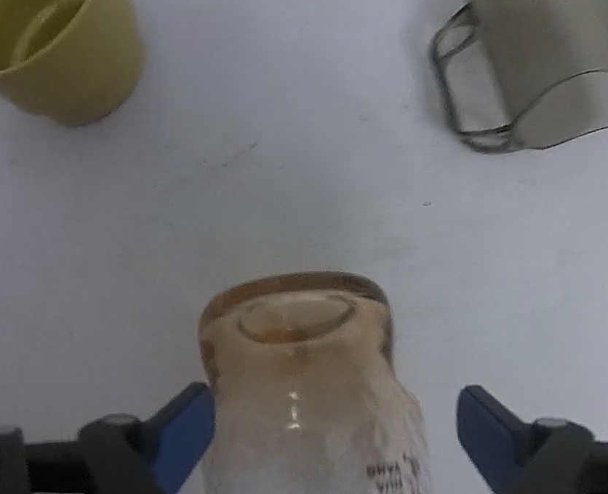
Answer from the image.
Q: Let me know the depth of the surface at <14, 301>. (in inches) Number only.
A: 9.5
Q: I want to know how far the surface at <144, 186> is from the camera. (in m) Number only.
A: 0.249
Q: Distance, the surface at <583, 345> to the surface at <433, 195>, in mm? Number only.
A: 93
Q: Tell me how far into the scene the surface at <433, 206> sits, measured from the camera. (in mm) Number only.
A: 231
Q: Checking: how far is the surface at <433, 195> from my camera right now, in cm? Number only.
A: 23.2
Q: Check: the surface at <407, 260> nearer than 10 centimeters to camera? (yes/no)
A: No
